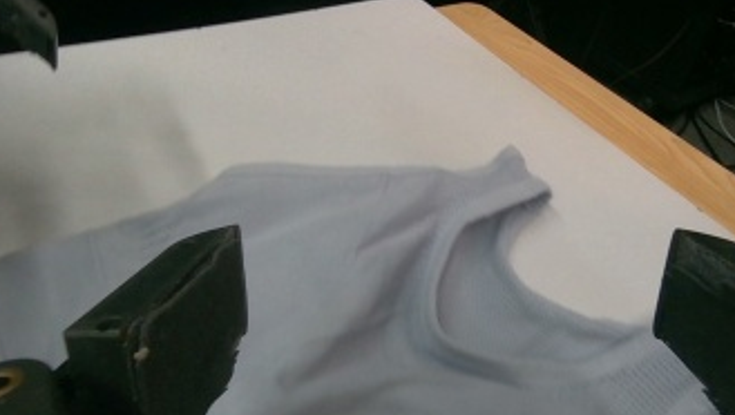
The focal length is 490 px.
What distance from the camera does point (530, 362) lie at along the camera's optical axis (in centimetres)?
23.1

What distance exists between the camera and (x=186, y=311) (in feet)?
0.235

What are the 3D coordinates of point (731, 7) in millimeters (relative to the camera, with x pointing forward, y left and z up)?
(1449, -1135, 625)

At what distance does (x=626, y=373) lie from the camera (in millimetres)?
227

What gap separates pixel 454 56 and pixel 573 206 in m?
0.221

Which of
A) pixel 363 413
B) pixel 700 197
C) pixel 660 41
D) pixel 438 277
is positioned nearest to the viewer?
pixel 363 413

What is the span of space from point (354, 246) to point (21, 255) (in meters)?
0.169

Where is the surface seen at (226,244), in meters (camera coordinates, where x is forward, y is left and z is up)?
(0.085, 0.024, -0.006)

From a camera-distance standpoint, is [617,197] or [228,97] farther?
[228,97]

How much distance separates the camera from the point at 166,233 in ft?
0.845

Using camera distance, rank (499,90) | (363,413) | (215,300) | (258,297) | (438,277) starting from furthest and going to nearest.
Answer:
(499,90), (438,277), (258,297), (363,413), (215,300)

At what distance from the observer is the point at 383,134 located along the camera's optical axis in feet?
1.266

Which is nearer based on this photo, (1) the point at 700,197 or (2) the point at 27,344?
(2) the point at 27,344

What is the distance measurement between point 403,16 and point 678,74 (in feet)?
3.987

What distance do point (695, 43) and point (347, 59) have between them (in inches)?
50.49

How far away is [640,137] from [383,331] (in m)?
0.340

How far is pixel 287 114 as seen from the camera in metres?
0.400

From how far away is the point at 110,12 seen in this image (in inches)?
26.38

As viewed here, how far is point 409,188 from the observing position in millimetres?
287

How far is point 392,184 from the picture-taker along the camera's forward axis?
0.944ft

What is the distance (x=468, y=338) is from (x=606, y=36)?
146.1 cm

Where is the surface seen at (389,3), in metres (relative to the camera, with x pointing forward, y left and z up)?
(0.565, -0.027, 0.235)

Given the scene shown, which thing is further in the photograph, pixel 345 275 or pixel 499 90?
pixel 499 90
